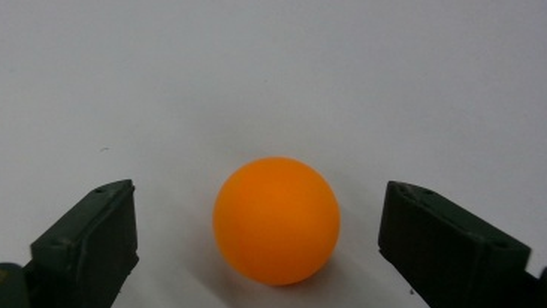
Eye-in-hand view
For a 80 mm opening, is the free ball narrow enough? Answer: yes
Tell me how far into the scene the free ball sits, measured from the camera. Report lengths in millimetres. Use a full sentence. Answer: The free ball sits 89 mm from the camera.
